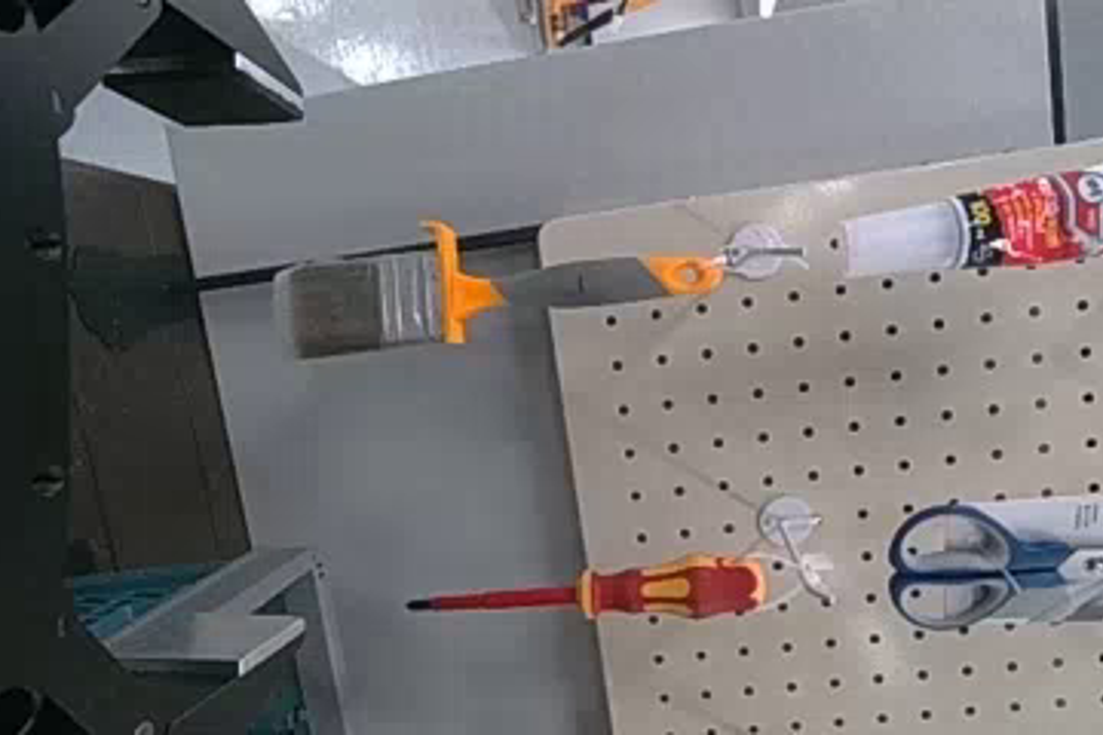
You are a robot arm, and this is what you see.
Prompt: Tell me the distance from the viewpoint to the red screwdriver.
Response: The camera is 35.0 cm from the red screwdriver.

